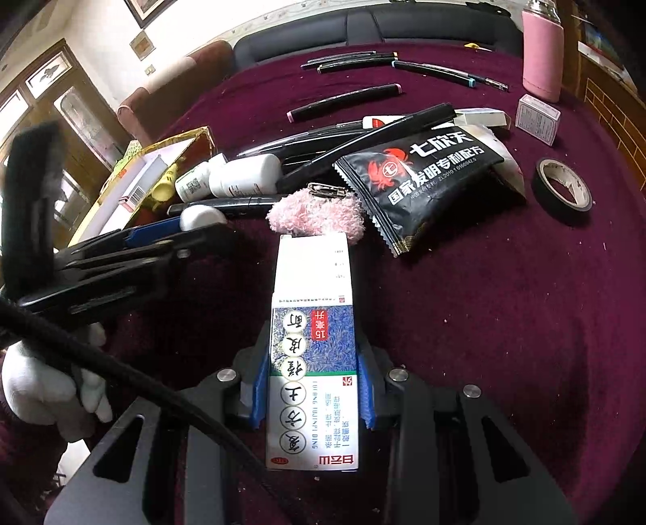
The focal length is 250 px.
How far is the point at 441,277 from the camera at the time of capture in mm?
123

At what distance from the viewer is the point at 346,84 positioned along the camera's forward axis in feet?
0.948

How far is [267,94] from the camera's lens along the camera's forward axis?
0.356 m

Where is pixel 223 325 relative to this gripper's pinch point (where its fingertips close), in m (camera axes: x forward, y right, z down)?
(0.022, -0.057, 0.002)

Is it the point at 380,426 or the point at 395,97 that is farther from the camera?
the point at 395,97

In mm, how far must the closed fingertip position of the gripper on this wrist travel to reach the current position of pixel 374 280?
45

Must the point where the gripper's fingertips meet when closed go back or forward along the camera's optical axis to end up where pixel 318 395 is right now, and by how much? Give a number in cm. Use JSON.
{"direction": "back", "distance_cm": 4.7}

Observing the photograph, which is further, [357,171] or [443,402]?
[357,171]

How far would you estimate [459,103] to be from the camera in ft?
0.653

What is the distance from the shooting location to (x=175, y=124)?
0.471m

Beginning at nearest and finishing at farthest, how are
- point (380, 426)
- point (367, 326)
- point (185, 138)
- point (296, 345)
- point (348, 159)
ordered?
point (380, 426), point (296, 345), point (367, 326), point (348, 159), point (185, 138)

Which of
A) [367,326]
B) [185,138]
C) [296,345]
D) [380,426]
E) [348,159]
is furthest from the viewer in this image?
[185,138]

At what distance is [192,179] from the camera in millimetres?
210

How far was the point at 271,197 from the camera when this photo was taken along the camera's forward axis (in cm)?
17.5

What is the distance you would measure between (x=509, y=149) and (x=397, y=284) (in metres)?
0.174

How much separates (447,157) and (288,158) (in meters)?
0.121

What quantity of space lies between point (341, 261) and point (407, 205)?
4.9 centimetres

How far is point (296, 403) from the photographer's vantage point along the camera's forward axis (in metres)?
0.082

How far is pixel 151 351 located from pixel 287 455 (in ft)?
0.477

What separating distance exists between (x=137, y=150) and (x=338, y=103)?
234.1cm

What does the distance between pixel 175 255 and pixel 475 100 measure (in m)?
0.335

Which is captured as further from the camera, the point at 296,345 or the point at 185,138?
the point at 185,138

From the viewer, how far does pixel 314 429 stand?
7.6cm

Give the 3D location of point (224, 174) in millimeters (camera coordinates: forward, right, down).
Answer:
(187, -71, -75)

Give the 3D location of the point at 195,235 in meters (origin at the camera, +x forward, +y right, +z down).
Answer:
(0.136, -0.067, -0.018)

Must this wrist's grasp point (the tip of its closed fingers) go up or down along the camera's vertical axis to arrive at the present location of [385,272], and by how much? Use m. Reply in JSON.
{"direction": "up", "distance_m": 0.033}

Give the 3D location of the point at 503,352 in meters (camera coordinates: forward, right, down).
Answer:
(0.091, 0.096, 0.043)
